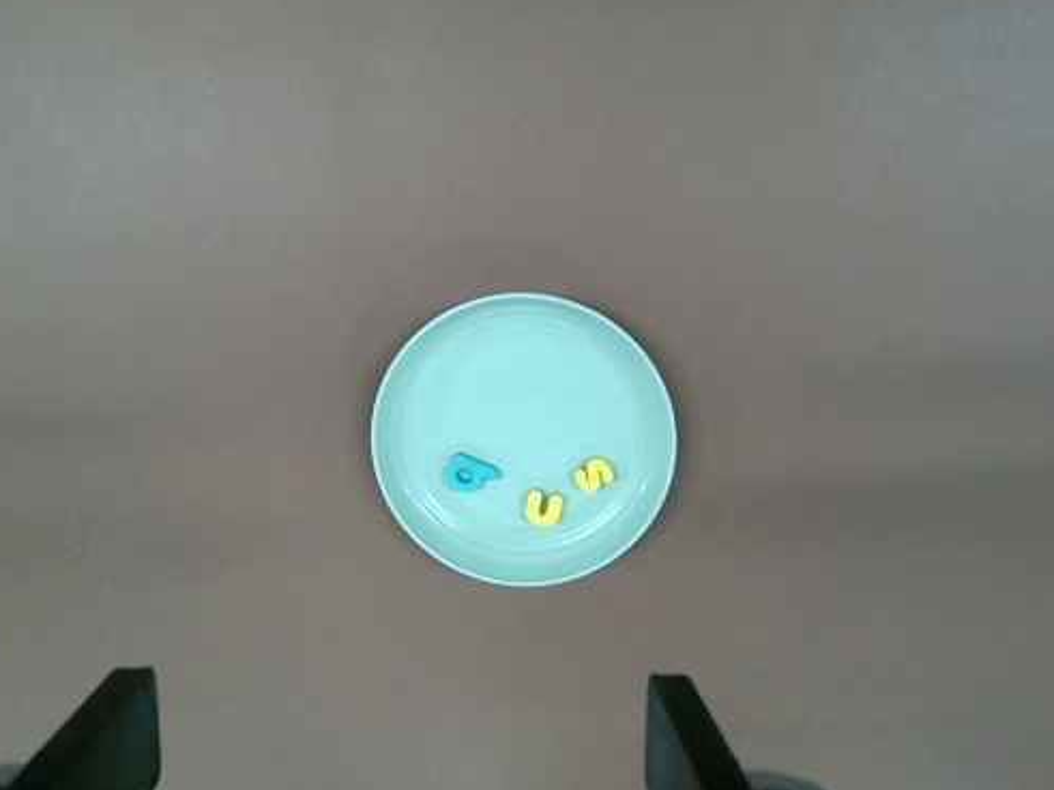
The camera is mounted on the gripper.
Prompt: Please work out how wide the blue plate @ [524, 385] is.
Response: approx. 8 inches

